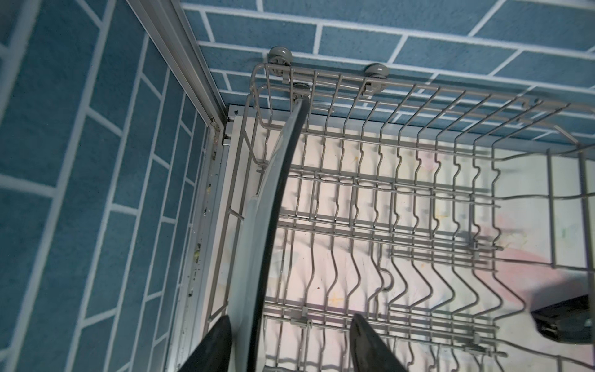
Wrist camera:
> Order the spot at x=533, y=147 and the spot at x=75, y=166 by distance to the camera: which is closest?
The spot at x=75, y=166.
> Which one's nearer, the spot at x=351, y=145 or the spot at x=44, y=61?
The spot at x=44, y=61.
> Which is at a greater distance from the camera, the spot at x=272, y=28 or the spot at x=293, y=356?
The spot at x=293, y=356.
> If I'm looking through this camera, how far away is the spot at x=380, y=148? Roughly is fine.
13 inches.
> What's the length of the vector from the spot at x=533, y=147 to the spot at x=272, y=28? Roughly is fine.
17 inches.
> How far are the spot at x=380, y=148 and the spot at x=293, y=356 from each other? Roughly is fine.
12 inches.
